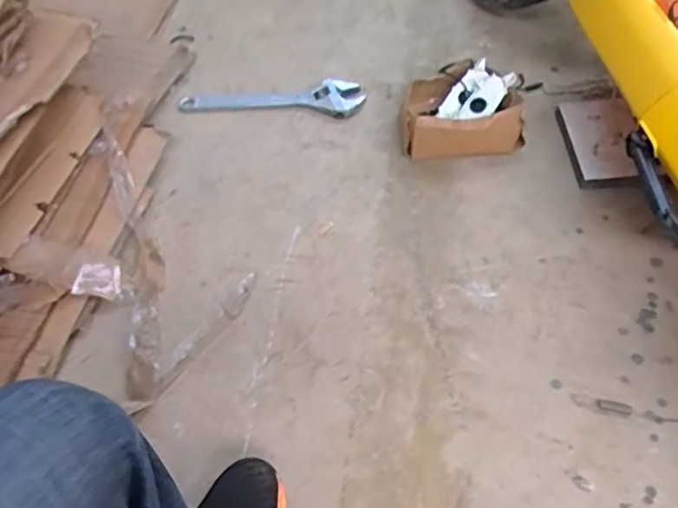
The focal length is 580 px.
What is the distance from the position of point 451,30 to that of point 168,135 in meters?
0.617

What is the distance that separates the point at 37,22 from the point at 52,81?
5.04 inches

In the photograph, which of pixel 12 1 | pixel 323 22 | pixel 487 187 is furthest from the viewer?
pixel 323 22

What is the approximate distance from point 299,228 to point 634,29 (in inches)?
22.44

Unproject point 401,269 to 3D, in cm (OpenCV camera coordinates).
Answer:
(9.7, 2.3, 88.8)

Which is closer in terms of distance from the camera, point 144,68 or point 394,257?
point 394,257

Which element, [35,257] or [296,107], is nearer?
[35,257]

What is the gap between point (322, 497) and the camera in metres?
0.711

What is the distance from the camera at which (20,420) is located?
11.45 inches

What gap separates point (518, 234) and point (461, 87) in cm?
28.8

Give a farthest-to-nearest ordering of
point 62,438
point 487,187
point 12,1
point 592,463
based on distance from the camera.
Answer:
point 487,187 > point 12,1 > point 592,463 > point 62,438

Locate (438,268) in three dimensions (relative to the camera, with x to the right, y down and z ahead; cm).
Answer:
(15.3, 2.2, 88.6)

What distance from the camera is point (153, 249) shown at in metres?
0.921

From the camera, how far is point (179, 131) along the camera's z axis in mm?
1048

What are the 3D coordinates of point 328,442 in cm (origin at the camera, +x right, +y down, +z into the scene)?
(-1.4, 24.5, 74.8)

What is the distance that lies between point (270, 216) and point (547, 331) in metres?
0.468

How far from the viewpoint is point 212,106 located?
109.3 centimetres

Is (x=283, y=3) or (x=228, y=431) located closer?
(x=228, y=431)

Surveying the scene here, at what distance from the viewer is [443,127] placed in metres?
0.923

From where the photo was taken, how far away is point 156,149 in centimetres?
101.0

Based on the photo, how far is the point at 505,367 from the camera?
0.788m

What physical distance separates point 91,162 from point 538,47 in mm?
885

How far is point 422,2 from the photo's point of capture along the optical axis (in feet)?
4.138
